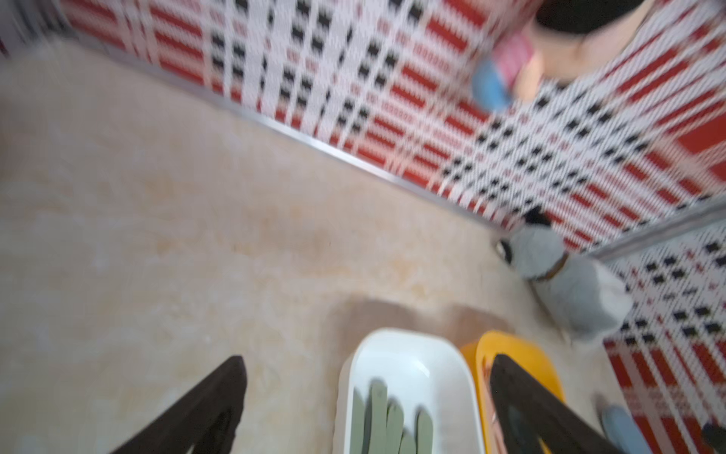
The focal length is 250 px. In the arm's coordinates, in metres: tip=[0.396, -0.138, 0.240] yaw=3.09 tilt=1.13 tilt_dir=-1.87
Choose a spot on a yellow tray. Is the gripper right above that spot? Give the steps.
Yellow tray: at (495, 342)
Spot straight below the gripper: (266, 396)
Gap right in the picture ≈ 0.295 m
Gap up in the picture ≈ 0.062 m
Picture right, in the arm's axes = (cos(yaw), sin(yaw)) = (cos(3.09), sin(3.09)) = (-0.999, 0.052)
Picture up, in the arm's axes = (-sin(yaw), cos(yaw)) = (-0.052, -0.999)
Move = gap right × picture right + gap up × picture up = 0.295 × (-0.999, 0.052) + 0.062 × (-0.052, -0.999) = (-0.298, -0.047) m
New position = tip + move = (0.396, -0.138) + (-0.298, -0.047) = (0.098, -0.185) m
Distance to move = √((-0.298)² + (-0.047)²) = 0.302 m
Lined up (within 0.02 m)? 0.302 ≥ 0.02, so no
